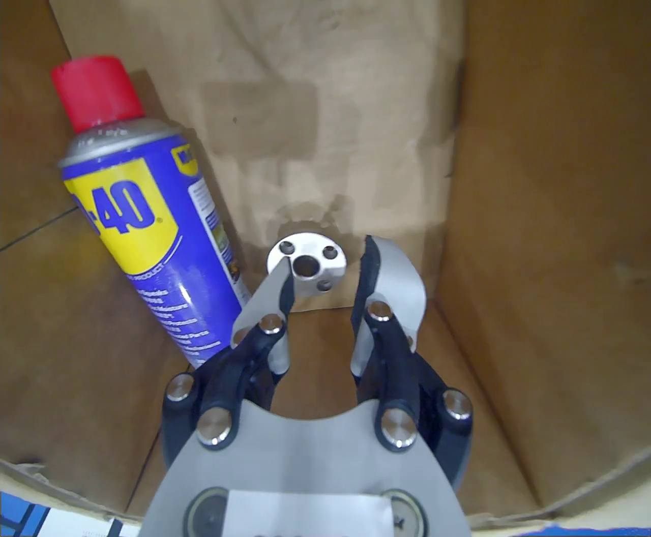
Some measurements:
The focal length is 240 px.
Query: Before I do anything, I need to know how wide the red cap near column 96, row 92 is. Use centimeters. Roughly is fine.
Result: 3 cm.
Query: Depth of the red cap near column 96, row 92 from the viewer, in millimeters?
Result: 100 mm.
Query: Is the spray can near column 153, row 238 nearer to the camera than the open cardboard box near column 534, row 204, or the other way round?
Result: The open cardboard box.
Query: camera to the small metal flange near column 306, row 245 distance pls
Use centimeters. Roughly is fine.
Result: 17 cm.
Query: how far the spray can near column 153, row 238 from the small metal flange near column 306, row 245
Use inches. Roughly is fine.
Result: 4 in.
